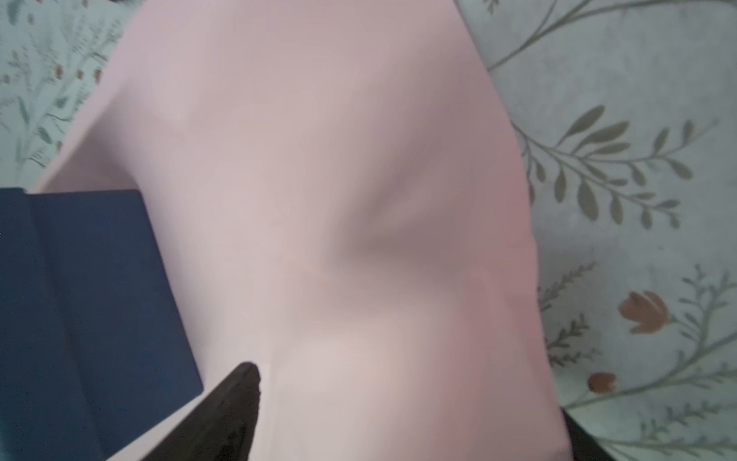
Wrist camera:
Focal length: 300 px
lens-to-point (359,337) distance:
137 mm
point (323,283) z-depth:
142 mm
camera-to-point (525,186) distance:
98 mm
